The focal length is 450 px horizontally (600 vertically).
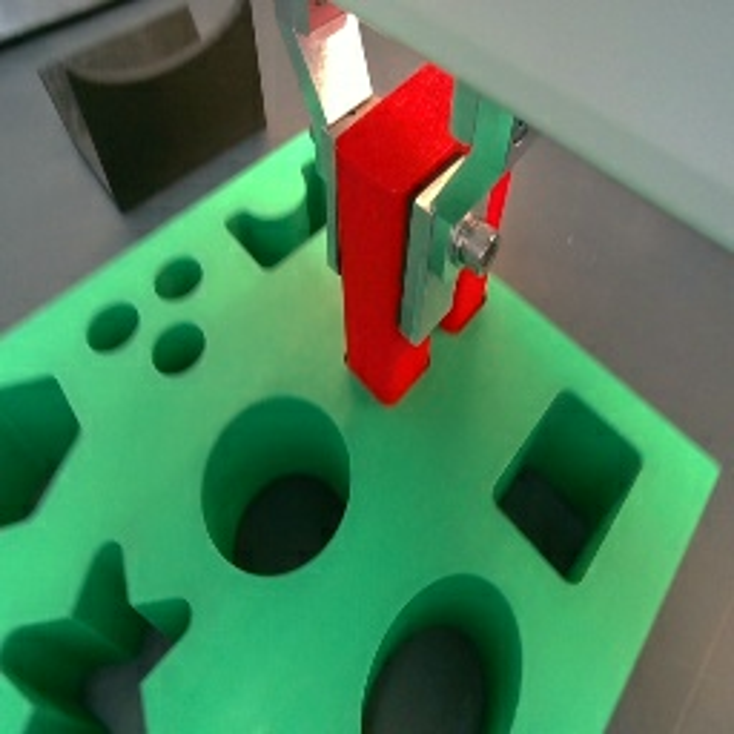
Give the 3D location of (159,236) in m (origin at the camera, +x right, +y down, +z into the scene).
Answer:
(-0.097, -0.049, 0.217)

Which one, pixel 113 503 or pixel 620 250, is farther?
pixel 620 250

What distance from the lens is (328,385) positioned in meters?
0.18

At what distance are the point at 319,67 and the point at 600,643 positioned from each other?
149mm

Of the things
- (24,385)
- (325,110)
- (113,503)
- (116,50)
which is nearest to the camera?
(325,110)

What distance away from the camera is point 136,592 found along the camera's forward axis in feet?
0.46

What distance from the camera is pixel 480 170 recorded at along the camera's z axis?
0.10m

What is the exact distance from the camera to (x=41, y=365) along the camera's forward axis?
0.596 feet

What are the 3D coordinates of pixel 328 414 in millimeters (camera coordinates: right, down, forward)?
(-11, 13, 172)

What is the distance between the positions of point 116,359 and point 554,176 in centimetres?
29.3

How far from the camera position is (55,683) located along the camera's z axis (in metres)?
0.15

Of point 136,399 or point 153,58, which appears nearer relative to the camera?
point 136,399

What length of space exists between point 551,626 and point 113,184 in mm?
305

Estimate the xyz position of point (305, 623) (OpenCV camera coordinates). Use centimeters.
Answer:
(-1.6, 5.8, 13.7)

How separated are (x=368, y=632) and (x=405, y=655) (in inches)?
2.10

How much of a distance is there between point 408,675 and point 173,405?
0.399ft

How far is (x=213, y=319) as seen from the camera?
19.3cm

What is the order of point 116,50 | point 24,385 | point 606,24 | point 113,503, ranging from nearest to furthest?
point 606,24 → point 113,503 → point 24,385 → point 116,50

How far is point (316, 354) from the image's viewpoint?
0.605 feet

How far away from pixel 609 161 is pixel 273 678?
0.13 meters

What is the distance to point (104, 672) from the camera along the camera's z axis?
0.580 feet

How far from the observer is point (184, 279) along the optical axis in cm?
21.7

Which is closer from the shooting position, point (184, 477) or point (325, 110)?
point (325, 110)
